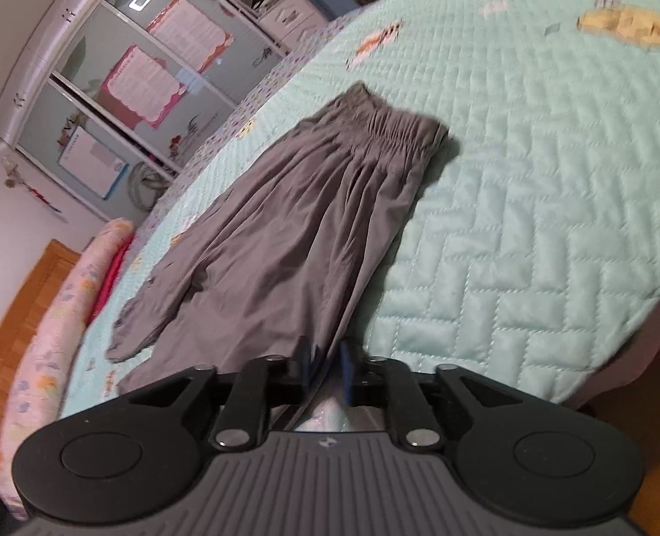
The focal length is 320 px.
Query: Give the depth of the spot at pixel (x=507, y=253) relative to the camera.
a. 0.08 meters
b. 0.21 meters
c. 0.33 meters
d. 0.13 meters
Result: d
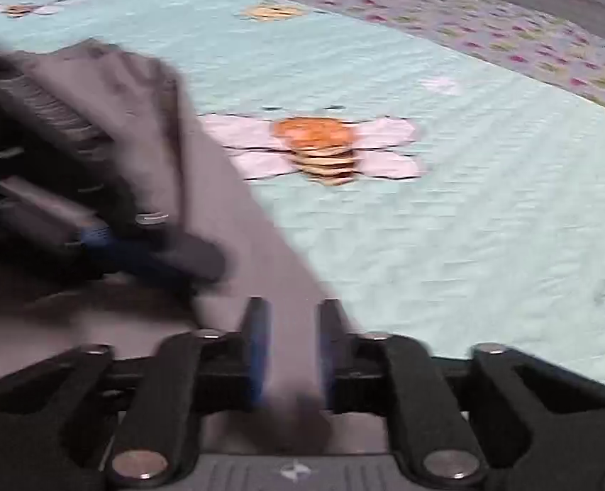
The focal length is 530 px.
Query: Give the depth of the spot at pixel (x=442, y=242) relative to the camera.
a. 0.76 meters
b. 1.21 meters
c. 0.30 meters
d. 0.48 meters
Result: c
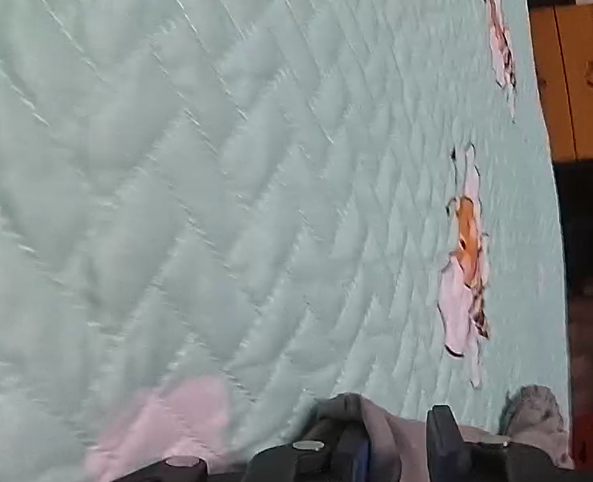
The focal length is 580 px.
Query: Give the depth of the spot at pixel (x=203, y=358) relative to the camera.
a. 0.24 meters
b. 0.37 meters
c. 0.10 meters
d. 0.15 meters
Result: c
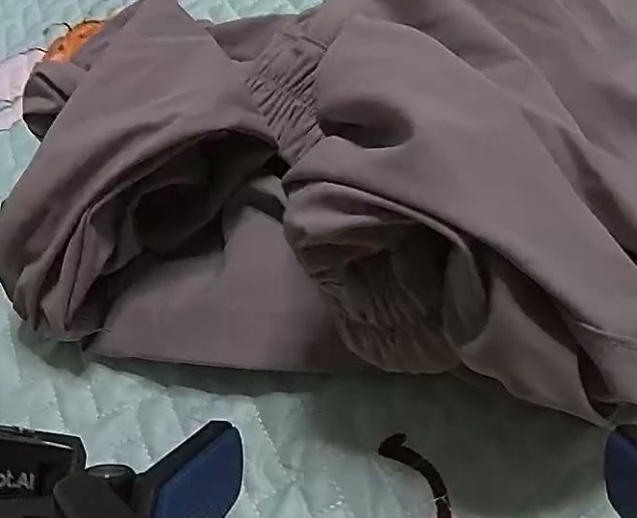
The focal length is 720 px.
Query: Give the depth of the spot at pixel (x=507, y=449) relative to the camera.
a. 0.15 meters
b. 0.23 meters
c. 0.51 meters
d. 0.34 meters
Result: b
